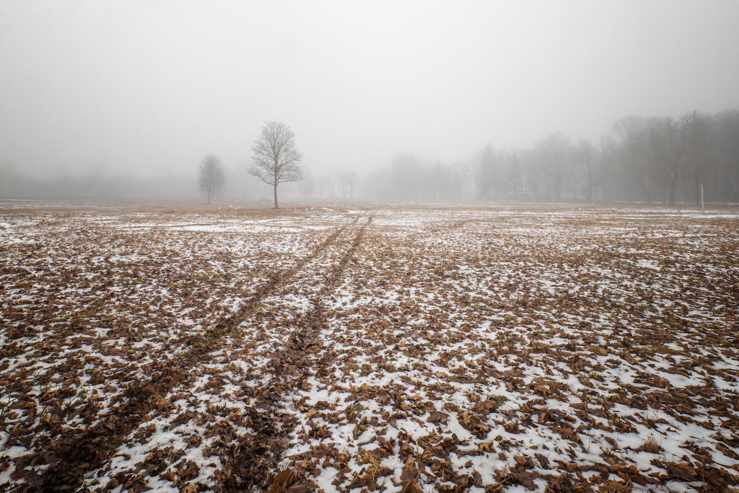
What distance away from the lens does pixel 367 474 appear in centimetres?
324

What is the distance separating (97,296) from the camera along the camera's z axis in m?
8.01

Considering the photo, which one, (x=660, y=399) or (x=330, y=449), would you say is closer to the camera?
(x=330, y=449)

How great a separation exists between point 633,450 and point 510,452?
1394mm

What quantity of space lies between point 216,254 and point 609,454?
13537mm

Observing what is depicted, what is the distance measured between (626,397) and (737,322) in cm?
516

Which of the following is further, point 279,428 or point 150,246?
point 150,246

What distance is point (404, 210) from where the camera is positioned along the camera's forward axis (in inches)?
1854

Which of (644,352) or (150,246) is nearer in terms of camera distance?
(644,352)

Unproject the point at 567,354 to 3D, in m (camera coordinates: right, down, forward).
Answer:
(3.70, 2.02, 5.73)

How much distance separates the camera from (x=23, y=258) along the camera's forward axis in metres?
11.0

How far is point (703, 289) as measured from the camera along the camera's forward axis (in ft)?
29.7

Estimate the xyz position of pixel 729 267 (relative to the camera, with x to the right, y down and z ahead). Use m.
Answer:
(12.99, 0.76, 11.04)

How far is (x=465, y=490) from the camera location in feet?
10.1

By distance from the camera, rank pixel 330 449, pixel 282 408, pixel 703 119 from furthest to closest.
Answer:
pixel 703 119 → pixel 282 408 → pixel 330 449

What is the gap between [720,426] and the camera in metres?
3.85

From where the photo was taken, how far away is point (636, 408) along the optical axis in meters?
4.25

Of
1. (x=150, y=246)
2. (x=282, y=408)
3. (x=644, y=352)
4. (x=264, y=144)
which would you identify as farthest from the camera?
(x=264, y=144)

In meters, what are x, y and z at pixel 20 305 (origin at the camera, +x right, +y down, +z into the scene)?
(-8.23, 1.39, 7.24)

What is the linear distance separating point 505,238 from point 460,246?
14.0ft

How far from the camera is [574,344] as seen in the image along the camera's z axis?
606 cm

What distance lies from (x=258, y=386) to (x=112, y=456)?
177cm

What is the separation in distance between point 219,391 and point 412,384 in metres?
2.95
